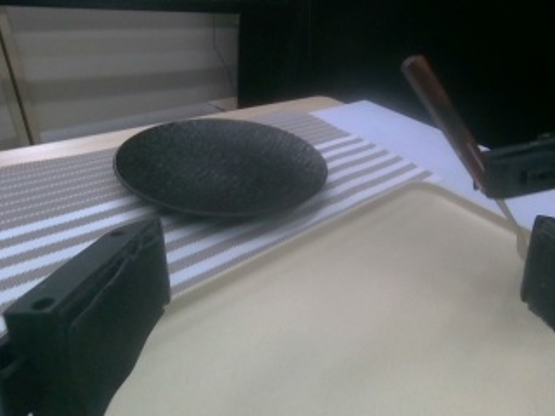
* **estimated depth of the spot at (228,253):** 30.4 cm.
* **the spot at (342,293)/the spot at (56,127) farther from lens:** The spot at (56,127).
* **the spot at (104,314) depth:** 6.8 cm.
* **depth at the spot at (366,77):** 121.8 cm.
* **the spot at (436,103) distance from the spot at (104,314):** 19.5 cm.
